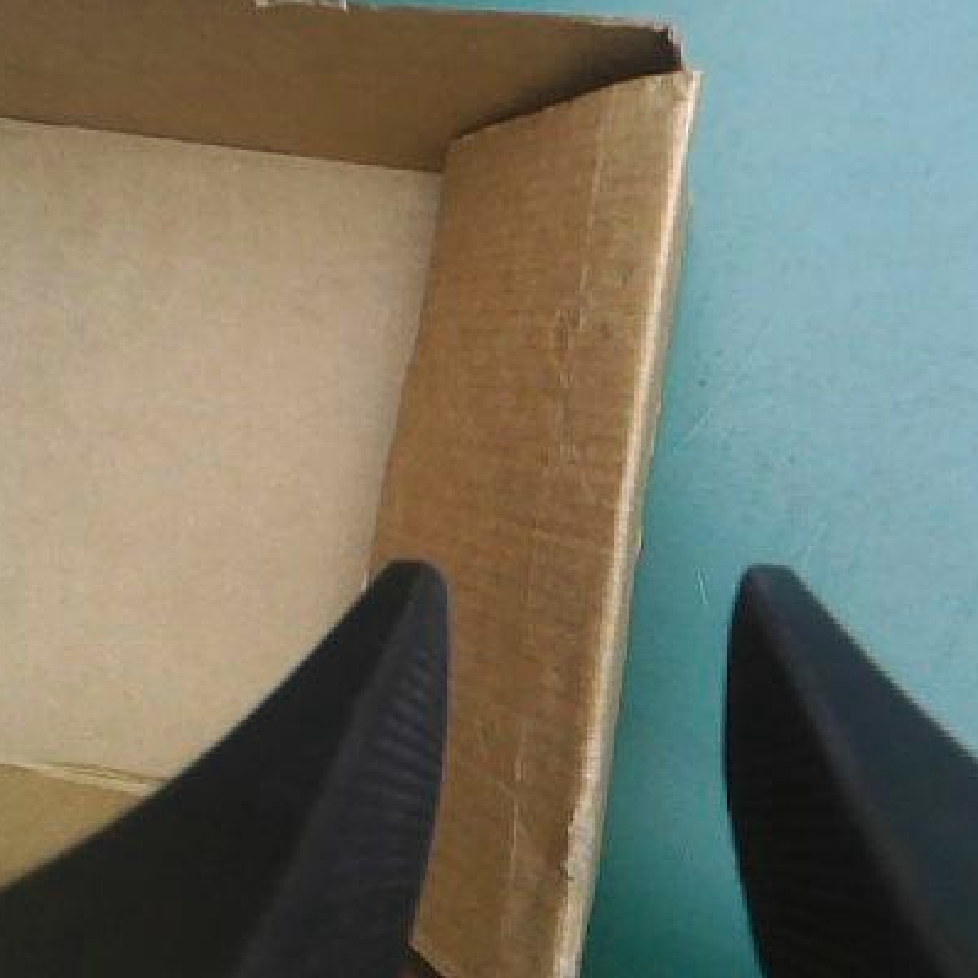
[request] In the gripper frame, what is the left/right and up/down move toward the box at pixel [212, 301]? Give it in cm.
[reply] left by 9.7 centimetres, down by 3.3 centimetres
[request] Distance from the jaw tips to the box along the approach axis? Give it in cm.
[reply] 20.1 centimetres
